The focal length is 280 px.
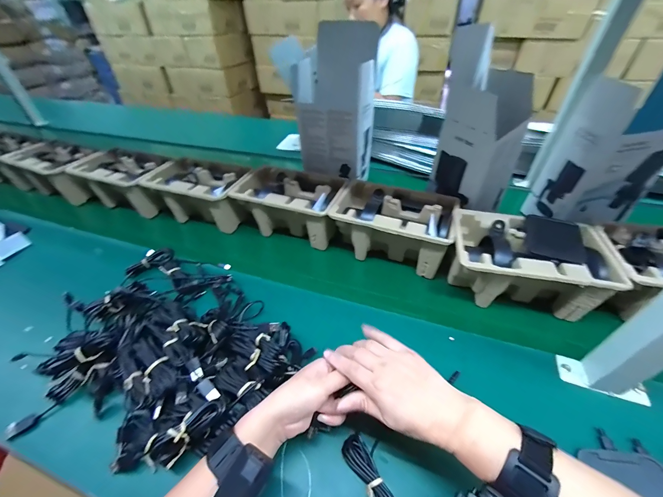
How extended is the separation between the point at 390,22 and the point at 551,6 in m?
0.888

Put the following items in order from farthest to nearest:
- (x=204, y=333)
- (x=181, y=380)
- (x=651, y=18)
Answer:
(x=651, y=18) → (x=204, y=333) → (x=181, y=380)

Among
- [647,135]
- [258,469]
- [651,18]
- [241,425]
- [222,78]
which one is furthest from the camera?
[222,78]

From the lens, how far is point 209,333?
419mm

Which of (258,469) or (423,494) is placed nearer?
(258,469)

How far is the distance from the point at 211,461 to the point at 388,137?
0.843 metres

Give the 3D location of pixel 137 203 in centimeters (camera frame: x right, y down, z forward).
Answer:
(-46.5, -10.7, 68.2)

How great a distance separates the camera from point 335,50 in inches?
28.14

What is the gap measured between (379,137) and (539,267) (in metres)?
0.593

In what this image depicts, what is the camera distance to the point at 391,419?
274mm

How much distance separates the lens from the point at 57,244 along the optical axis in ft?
2.166

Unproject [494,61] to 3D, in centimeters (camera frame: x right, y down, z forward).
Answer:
(91.6, -105.1, 160.0)

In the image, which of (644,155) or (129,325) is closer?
(129,325)

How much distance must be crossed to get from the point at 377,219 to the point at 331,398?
30.2 centimetres

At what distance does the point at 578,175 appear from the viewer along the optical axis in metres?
0.544

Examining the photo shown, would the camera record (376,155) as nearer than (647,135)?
No

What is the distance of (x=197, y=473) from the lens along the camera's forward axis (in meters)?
0.286

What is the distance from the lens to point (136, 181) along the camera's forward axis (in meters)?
0.644

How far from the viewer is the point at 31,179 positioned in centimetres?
79.0

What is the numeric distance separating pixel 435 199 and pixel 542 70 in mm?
1599

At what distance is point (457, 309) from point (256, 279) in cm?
39.1

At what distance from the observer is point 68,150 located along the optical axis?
2.839 feet

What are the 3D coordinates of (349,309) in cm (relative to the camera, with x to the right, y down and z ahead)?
(3.4, 11.7, 54.5)
